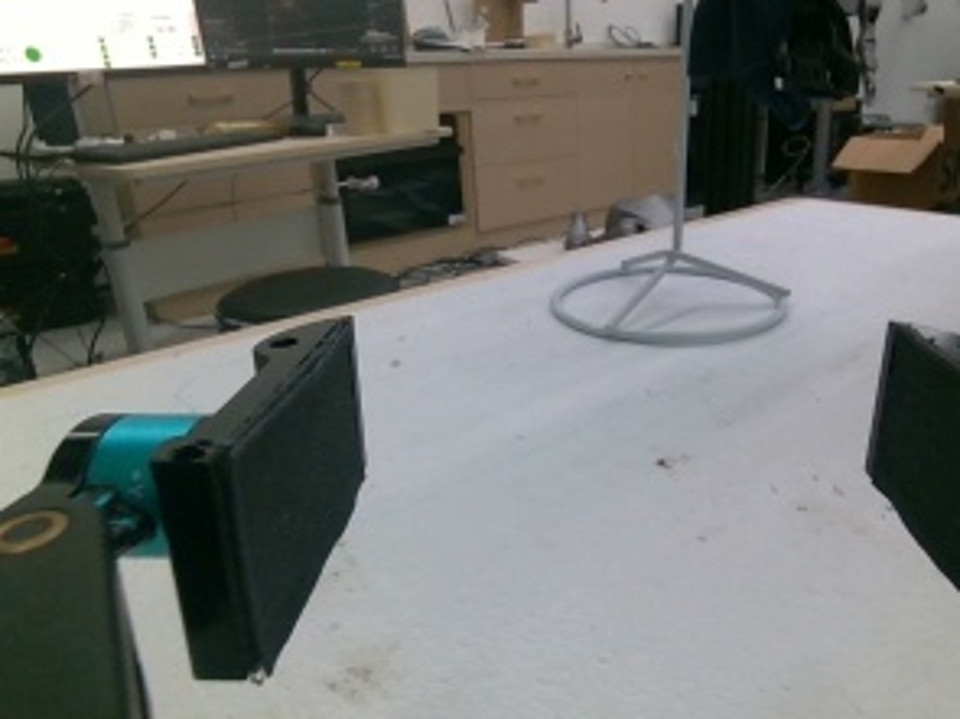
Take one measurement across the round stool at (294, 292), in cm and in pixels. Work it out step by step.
True size ≈ 30.0 cm
Endpoints: (214, 310), (383, 273)
Apparent size = √((383 - 214)² + (310 - 273)²) = 173 px
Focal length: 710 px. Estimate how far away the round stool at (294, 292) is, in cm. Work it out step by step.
Distance from the camera = focal length × true size / apparent size = 710 × 30.0 / 173 = 123.1 cm
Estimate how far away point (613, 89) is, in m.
3.341
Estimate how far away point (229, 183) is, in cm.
236.9
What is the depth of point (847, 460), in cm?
24.8
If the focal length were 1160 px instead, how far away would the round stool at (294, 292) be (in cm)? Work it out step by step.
Distance from the camera = focal length × true size / apparent size = 1160 × 30.0 / 173 = 201.2 cm
